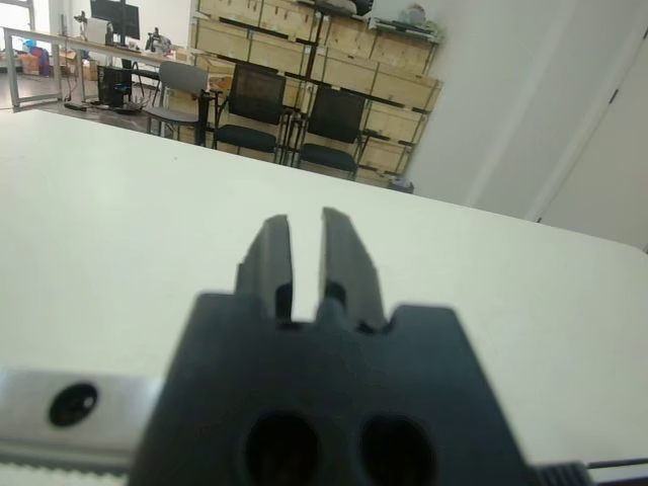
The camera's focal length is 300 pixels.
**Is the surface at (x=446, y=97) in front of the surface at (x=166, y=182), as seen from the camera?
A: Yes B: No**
B

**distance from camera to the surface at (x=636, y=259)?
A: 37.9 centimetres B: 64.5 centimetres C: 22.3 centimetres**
B

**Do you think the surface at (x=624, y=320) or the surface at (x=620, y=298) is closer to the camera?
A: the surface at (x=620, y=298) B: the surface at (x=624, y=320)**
B

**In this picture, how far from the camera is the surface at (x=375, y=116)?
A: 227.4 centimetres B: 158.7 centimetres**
A

